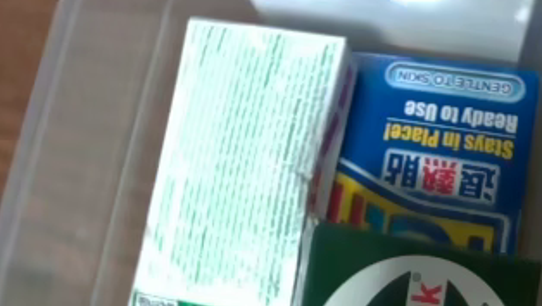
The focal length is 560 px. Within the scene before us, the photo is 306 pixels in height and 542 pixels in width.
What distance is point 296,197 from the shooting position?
16.1cm

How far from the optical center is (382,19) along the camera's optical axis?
17.9 centimetres

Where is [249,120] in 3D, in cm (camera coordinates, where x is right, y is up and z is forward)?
(-0.5, 0.9, 17.0)

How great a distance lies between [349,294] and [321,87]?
2.38 inches

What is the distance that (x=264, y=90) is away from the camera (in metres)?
0.171

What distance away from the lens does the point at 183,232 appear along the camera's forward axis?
169mm

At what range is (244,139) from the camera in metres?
0.169

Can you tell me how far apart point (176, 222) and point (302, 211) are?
38mm

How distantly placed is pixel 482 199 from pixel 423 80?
0.141 feet

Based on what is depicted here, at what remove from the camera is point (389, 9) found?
0.568 ft

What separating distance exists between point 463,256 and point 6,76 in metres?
0.225

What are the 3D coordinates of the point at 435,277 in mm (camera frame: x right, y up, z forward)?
(43, -33, 140)

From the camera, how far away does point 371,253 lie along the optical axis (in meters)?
0.147

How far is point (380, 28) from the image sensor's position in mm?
182

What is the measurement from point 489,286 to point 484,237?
2.6 cm

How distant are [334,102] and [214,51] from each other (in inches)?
1.62

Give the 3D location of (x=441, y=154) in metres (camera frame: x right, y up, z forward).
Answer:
(0.053, 0.000, 0.170)

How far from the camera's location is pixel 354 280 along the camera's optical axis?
0.146 m
